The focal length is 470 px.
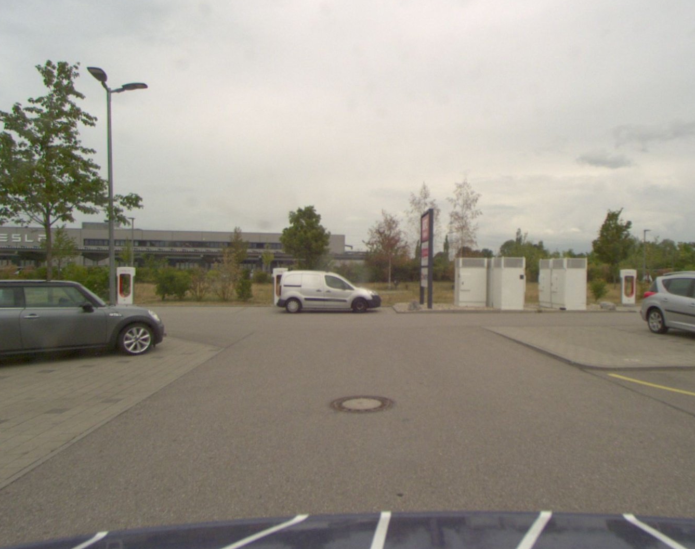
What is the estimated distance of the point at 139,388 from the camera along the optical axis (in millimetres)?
7265

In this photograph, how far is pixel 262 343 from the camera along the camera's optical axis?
11293mm

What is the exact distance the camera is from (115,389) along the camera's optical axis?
23.8 feet

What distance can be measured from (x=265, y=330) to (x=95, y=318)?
5.64m

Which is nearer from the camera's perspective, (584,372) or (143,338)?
(584,372)

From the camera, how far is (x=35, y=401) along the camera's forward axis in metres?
6.68

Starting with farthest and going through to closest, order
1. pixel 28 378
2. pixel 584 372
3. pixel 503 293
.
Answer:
pixel 503 293 → pixel 28 378 → pixel 584 372

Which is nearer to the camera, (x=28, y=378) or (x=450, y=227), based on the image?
(x=28, y=378)

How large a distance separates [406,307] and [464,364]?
45.5 feet

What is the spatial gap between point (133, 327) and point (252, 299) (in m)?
15.9

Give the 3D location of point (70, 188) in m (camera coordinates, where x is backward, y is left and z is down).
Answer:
(-11.31, 6.17, -1.93)

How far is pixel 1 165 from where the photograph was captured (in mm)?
10803

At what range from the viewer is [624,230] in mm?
30418

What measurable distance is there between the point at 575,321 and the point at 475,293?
19.1 feet

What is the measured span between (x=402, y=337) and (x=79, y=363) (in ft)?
22.3

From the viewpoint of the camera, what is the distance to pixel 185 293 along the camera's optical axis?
81.2ft

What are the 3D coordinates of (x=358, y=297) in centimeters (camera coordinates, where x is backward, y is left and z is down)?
(-1962, -59, 96)

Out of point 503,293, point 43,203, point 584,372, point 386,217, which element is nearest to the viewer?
point 584,372

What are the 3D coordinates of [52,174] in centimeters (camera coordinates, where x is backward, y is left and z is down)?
(-1112, 644, -219)

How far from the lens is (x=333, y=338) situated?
11762mm

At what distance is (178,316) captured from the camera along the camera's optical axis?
1906 centimetres

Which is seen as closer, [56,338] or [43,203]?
[56,338]

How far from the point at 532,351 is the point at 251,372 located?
536cm
